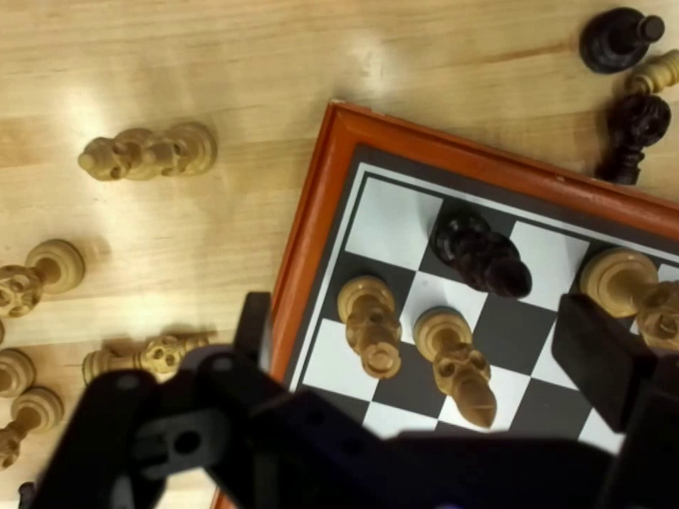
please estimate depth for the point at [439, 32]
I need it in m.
approx. 0.27 m
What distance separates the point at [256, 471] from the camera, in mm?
approx. 95 mm
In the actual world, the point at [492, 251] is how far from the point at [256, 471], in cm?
approx. 15 cm
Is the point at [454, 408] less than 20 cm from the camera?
no
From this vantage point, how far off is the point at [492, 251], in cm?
approx. 21 cm
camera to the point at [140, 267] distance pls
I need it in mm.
approx. 294 mm
